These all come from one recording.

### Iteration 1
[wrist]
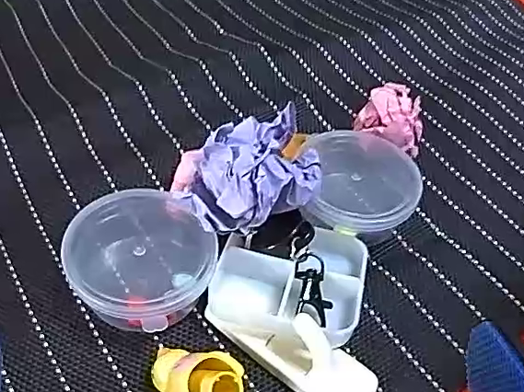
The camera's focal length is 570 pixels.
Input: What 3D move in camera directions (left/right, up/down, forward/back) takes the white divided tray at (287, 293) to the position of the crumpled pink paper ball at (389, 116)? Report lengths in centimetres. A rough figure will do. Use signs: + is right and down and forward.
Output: (6, -7, 6)
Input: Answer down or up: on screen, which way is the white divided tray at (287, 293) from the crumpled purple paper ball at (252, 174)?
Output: down

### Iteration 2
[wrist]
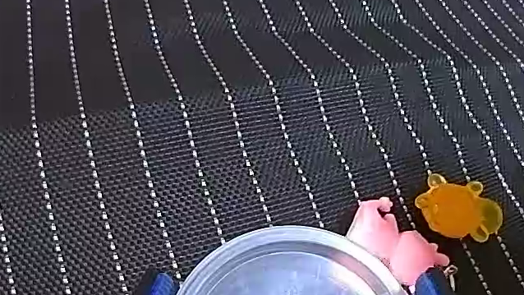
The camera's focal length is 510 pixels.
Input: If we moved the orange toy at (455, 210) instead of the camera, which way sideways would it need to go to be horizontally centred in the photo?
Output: left
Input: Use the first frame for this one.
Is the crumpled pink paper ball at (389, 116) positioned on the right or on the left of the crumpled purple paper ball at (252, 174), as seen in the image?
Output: right
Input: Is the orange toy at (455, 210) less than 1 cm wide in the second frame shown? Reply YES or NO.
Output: NO
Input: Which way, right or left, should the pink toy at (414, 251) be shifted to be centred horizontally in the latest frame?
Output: left
